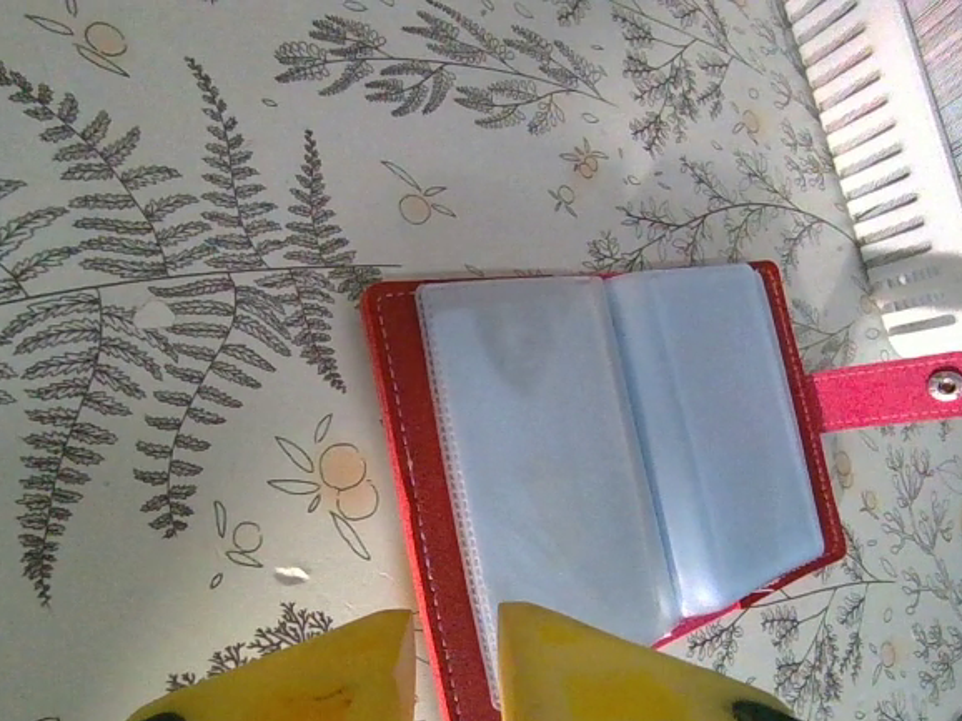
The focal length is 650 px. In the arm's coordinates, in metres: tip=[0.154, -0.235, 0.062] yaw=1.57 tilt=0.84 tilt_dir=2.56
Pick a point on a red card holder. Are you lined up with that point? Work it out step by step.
Red card holder: pixel (884, 392)
Where the gripper would land if lowered straight down: (334, 612)
Gap right in the picture ≈ 0.184 m
Gap up in the picture ≈ 0.061 m
Picture right, in the arm's axes = (cos(yaw), sin(yaw)) = (cos(1.57), sin(1.57)) = (0.001, 1.000)
Picture up, in the arm's axes = (-sin(yaw), cos(yaw)) = (-1.000, 0.001)
Move = gap right × picture right + gap up × picture up = 0.184 × (0.001, 1.000) + 0.061 × (-1.000, 0.001) = (-0.061, 0.184) m
Goal = tip + move = (0.154, -0.235) + (-0.061, 0.184) = (0.093, -0.051) m
Distance to move = √((-0.061)² + 0.184²) = 0.194 m
Lined up (within 0.02 m)? 0.194 ≥ 0.02, so no
